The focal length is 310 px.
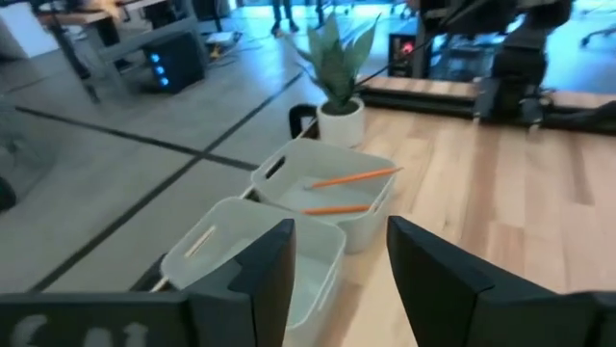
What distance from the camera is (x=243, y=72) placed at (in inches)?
145.27

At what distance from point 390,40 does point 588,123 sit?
90.64 inches

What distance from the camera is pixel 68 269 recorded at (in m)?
1.62

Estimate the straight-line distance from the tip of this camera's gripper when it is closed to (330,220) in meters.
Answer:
0.39

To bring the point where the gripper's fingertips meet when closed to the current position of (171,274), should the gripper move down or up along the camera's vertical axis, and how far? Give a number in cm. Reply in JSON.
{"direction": "down", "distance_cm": 9.5}

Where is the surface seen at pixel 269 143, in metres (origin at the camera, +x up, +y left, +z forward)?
(0.261, 0.321, 2.382)

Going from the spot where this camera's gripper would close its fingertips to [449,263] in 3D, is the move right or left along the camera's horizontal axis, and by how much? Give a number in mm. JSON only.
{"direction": "right", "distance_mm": 21}

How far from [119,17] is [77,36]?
0.72 meters

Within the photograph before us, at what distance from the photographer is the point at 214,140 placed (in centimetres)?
252.0

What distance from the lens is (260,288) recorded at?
62 millimetres

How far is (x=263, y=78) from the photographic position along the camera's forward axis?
3475 mm

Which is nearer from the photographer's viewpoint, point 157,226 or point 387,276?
point 387,276

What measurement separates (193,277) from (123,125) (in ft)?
10.02

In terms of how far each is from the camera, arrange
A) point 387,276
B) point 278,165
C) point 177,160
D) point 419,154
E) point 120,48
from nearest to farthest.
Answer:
point 387,276
point 278,165
point 419,154
point 177,160
point 120,48

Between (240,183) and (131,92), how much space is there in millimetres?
2483

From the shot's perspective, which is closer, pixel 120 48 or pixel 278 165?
pixel 278 165

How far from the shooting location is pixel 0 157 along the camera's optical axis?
2670mm

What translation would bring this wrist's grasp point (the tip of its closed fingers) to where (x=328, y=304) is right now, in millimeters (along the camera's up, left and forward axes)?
(-130, -11, 258)

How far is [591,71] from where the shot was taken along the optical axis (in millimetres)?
2810

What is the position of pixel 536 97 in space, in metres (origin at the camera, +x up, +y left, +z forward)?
(0.164, -0.464, 0.635)

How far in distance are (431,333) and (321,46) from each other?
21.39 inches

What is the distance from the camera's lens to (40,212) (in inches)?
79.87

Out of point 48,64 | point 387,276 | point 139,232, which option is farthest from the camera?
point 48,64

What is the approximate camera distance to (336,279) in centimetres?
37.4

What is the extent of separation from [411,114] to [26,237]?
2293 mm

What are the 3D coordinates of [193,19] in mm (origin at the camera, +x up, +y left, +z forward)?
(1853, 1379, 3643)

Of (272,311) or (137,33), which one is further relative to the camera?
(137,33)
